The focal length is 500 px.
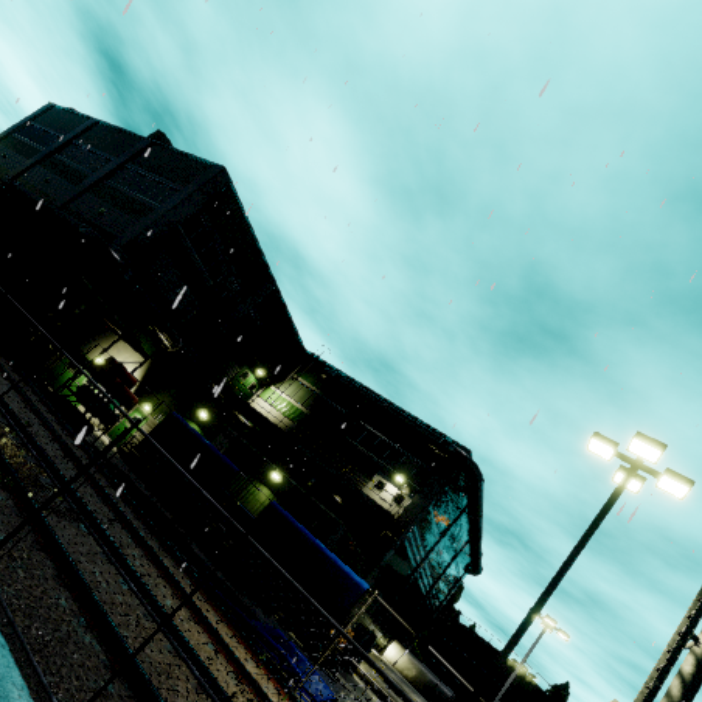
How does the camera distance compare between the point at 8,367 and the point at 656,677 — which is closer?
the point at 656,677

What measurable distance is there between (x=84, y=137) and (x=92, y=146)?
2.16 m

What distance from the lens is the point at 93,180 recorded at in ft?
104

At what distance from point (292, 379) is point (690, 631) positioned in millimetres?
30850

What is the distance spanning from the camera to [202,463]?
1611cm

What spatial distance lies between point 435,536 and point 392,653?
33.6 ft

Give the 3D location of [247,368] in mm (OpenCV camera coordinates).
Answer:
(-7850, 1554, 37035)

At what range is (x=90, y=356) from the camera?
27433 mm

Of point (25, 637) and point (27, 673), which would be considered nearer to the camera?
point (27, 673)

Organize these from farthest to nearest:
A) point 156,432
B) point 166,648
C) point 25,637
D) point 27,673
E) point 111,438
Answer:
1. point 111,438
2. point 156,432
3. point 166,648
4. point 25,637
5. point 27,673

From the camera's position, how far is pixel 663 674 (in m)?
9.77

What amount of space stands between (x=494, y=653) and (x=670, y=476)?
60.0 metres

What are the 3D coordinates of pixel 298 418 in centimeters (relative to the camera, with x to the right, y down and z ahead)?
(-400, 527, 3678)

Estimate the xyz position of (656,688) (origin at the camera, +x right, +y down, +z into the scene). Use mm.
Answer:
(6169, 6887, 9644)

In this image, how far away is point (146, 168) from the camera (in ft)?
104

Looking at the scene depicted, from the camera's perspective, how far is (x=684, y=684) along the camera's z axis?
9.77 meters

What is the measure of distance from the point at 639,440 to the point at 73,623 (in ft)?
39.7

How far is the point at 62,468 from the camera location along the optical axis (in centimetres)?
1144

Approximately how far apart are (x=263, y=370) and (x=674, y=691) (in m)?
32.4

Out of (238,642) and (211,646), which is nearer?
(211,646)

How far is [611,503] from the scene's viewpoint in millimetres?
12200

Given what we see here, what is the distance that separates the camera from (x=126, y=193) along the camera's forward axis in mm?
30239

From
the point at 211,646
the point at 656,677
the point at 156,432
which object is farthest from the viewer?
the point at 156,432
